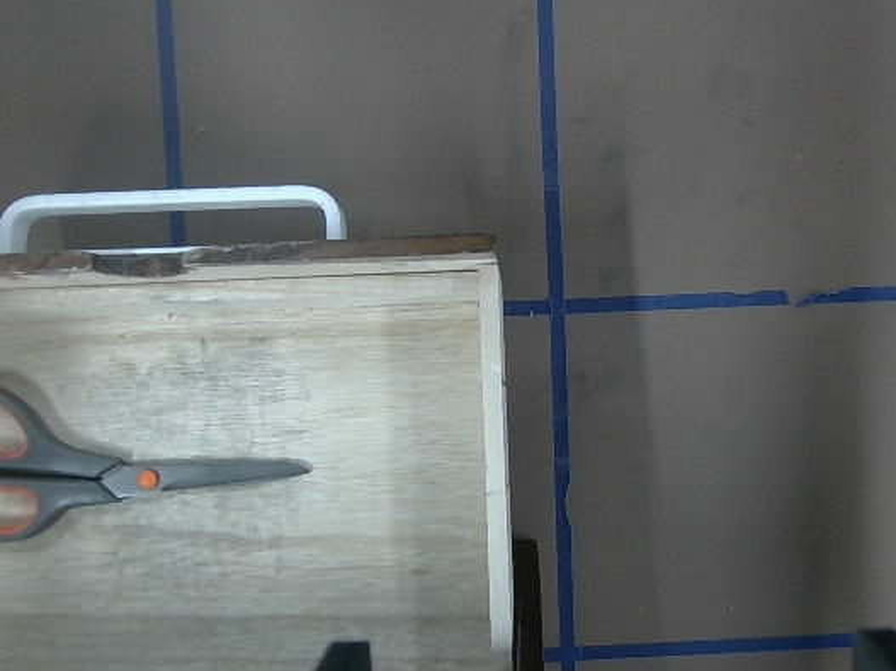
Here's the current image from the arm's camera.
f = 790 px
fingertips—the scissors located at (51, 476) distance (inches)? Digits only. 14.0
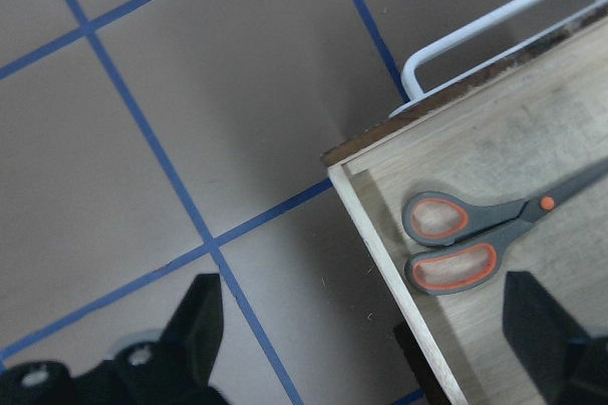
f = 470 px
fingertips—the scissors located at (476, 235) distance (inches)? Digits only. 7.2
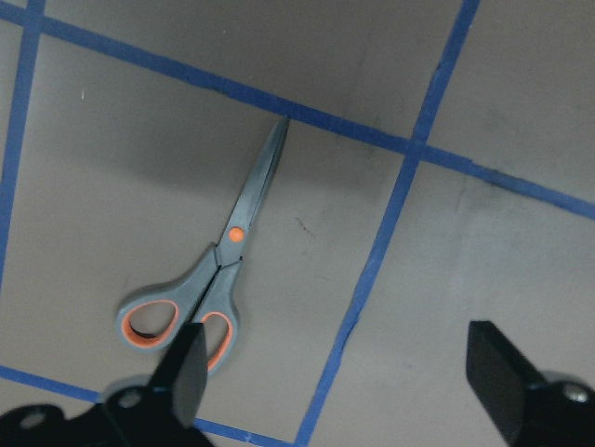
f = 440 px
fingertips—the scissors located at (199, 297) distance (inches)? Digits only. 6.1
